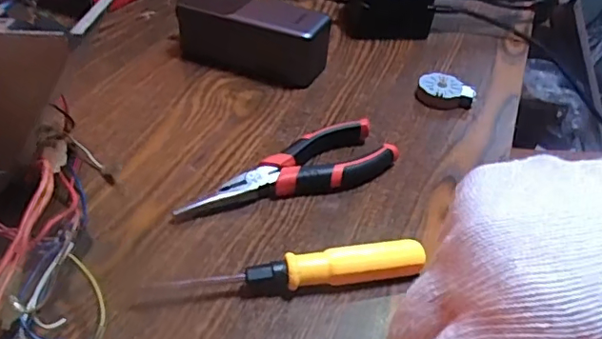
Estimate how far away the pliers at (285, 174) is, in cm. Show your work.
Edges: (172, 214), (397, 147)
Real span across the view: about 15.9 cm
Apparent span = sqrt((397 - 172)^2 + (214 - 147)^2) = 235 px
Focal length: about 550 px
Depth = focal length * real span / apparent span = 550 * 15.9 / 235 = 37.2 cm
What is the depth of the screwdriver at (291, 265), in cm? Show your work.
Edges: (153, 288), (426, 256)
Real span across the view: about 15.5 cm
Apparent span = sqrt((426 - 153)^2 + (288 - 256)^2) = 275 px
Depth = focal length * real span / apparent span = 550 * 15.5 / 275 = 31.0 cm
